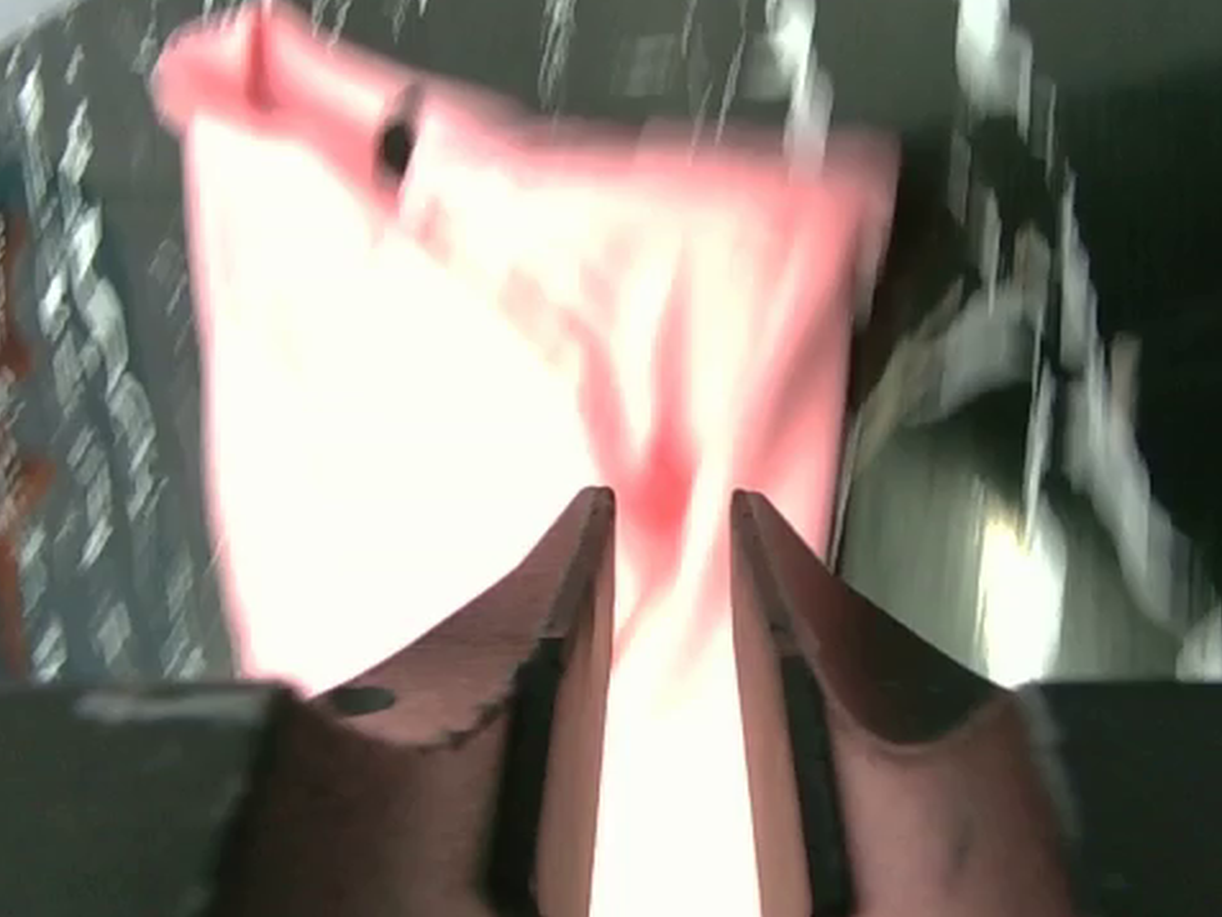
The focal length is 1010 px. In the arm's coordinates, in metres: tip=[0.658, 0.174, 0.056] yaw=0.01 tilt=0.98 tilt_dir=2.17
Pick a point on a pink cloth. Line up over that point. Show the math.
Pink cloth: at (572, 308)
Spot straight below the gripper: (797, 475)
Error right in the image ~ -0.052 m
Error up in the image ~ 0.029 m
Image right, in the arm's axes = (cos(yaw), sin(yaw)) = (cos(0.01), sin(0.01)) = (1.000, 0.010)
Image up, in the arm's axes = (-sin(yaw), cos(yaw)) = (-0.010, 1.000)
Move = error right * image right + error up * image up = -0.052 * (1.000, 0.010) + 0.029 * (-0.010, 1.000) = (-0.052, 0.028) m
Target = tip + move = (0.658, 0.174) + (-0.052, 0.028) = (0.606, 0.202) m
Length of the move = sqrt((-0.052)**2 + 0.028**2) = 0.059 m
Lined up to begin with (within 0.02 m)? 0.059 >= 0.02, so no
